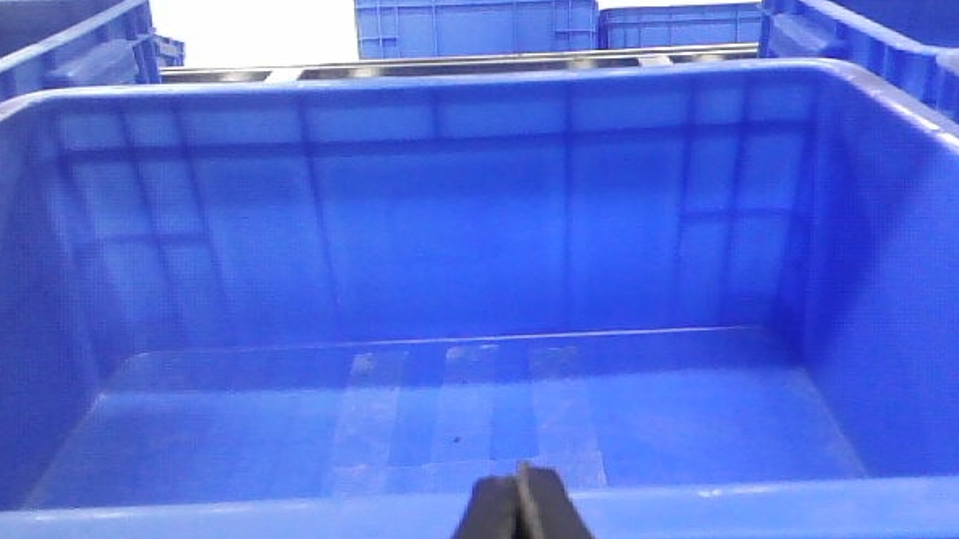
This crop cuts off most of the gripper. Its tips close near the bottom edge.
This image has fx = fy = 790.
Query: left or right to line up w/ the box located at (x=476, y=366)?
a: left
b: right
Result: a
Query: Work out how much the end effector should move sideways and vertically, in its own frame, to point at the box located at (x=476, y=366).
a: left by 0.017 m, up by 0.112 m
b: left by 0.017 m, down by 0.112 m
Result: b
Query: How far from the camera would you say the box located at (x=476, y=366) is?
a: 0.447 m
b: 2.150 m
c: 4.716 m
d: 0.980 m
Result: a
